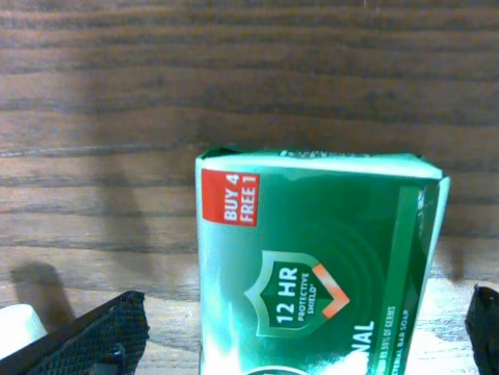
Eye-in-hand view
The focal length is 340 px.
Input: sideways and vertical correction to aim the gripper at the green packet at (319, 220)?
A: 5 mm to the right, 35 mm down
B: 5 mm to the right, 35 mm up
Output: B
